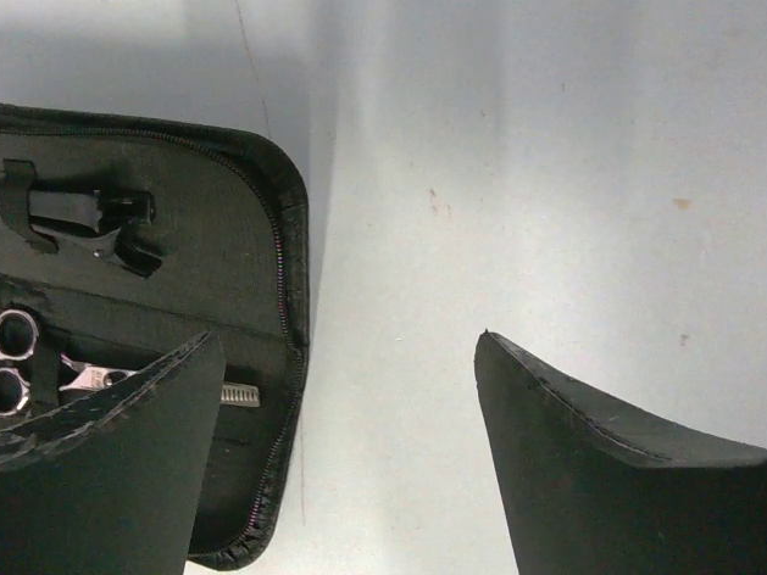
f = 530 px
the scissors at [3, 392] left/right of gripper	Left.
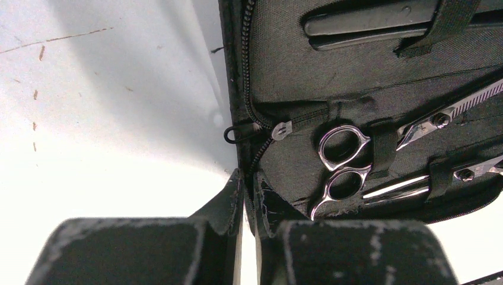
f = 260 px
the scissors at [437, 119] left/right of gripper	Right.
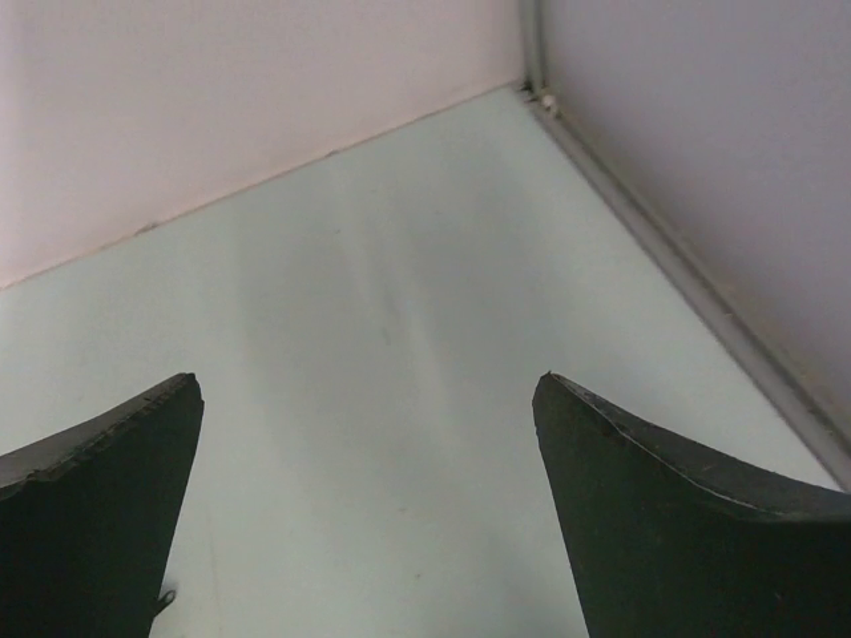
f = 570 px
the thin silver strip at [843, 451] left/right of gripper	Right.
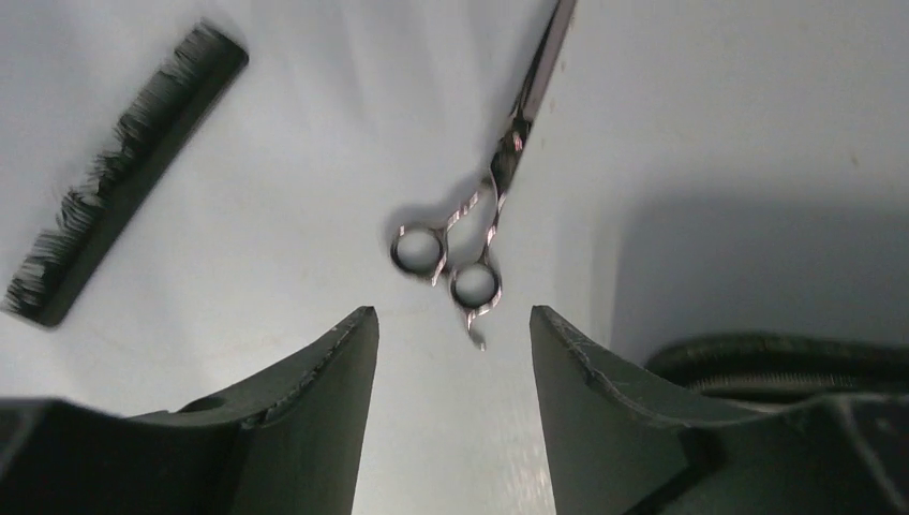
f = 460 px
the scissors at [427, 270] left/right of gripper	Left.
